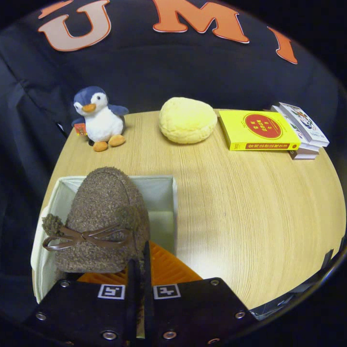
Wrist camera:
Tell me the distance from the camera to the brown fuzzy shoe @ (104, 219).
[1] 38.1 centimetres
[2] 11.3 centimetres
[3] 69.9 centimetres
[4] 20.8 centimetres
2
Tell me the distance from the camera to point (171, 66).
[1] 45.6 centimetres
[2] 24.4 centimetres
1
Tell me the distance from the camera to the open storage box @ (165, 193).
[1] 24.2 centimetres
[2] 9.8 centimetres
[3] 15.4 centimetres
1
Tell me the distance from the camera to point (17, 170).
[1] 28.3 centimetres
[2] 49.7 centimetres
2
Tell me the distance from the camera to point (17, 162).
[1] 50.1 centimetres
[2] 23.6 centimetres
1
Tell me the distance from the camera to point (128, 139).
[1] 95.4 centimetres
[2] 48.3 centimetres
2
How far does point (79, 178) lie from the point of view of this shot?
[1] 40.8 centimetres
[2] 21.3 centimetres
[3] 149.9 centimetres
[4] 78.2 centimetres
2
